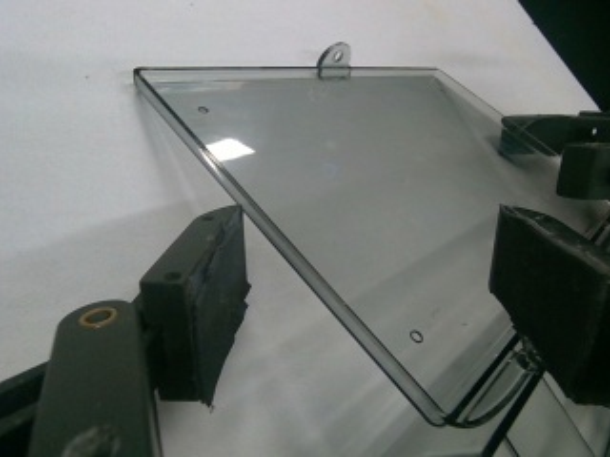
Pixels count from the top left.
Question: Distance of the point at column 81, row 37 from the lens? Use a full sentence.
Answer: Along the camera's viewing axis, the point at column 81, row 37 is 12.6 cm out.

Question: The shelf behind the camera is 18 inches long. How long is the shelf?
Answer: 18 inches

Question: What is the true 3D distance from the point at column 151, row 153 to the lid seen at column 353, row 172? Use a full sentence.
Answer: The distance from the point at column 151, row 153 to the lid seen at column 353, row 172 is 7.5 cm.

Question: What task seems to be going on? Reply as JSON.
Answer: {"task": "grasping a clear plastic panel"}

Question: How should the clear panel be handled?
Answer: Grip it gently by its edges to avoid scratching or cracking it.

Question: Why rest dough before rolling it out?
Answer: Resting relaxes the gluten, so the dough rolls out more easily without springing back.

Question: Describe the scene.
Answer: A clear, greyish plastic panel with a raised rim and a small tab with a hole lies on a white surface. Dark gripper fingers with black pads reach in from the left and right. Part of the upper right corner is dark.

